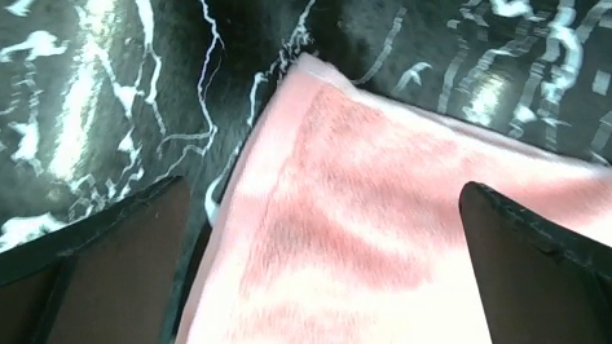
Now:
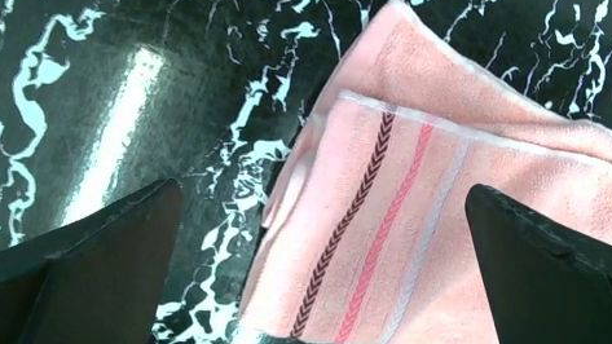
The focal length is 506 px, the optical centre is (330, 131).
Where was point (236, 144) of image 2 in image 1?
out of view
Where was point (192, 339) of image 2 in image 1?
out of view
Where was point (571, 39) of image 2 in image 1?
[521, 7]
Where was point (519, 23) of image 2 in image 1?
out of view
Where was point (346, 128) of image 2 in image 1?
hidden
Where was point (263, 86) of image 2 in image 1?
out of view
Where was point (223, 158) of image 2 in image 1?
out of view
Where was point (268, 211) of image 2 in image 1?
hidden
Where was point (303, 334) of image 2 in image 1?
out of view
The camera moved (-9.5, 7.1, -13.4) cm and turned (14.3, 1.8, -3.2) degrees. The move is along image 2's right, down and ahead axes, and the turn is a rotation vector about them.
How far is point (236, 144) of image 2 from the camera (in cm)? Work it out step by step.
Match in image 1: out of view, so can't triangulate
Estimated depth ≈ 31.6 cm
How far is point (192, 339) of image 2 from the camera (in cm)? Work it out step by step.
Match in image 1: out of view, so can't triangulate
Estimated depth ≈ 32.5 cm
